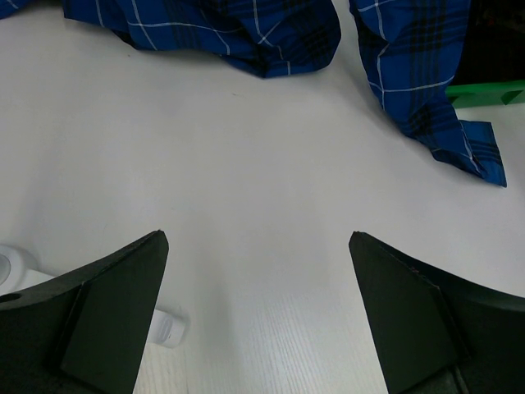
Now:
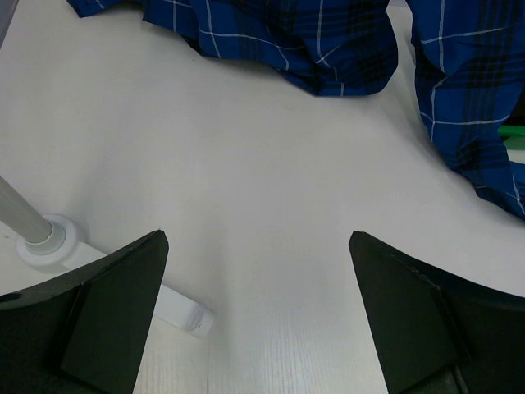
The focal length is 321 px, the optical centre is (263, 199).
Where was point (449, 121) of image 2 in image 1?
[397, 88]
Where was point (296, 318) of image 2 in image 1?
[270, 310]
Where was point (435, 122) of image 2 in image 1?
[384, 91]
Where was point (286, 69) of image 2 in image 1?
[228, 53]
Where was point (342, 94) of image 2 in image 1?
[290, 73]
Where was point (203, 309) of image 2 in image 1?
[172, 318]
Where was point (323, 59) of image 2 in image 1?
[265, 39]
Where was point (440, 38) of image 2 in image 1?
[376, 4]
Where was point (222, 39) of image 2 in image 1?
[154, 30]
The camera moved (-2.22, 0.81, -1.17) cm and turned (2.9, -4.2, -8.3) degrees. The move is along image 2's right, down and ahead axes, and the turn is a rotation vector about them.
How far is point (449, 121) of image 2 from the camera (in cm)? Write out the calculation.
Match in image 1: (397, 88)
Lens distortion: small
Corrected for the turn = (397, 88) rotated by (-2.9, 4.2, 8.3) degrees = (437, 125)
Shift in x = 437 - 449 = -12 px
Pixels from centre = 437 - 263 = 174 px
Depth = (focal length · move right - pixels from centre · move ahead) / shift = (321 · (-2.22) - 174 · (-1.17)) / (-12) = (-712.62 - (-203.58)) / (-12) = -509.04 / (-12) = 42.4 cm
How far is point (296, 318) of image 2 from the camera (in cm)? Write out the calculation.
Match in image 1: (270, 310)
Lens distortion: small
Corrected for the turn = (270, 310) rotated by (-2.9, 4.2, 8.3) degrees = (276, 330)
Shift in x = 276 - 296 = -20 px
Pixels from centre = 276 - 263 = 13 px
Depth = (focal length · move right - pixels from centre · move ahead) / shift = (321 · (-2.22) - 13 · (-1.17)) / (-20) = (-712.62 - (-15.21)) / (-20) = -697.41 / (-20) = 34.9 cm
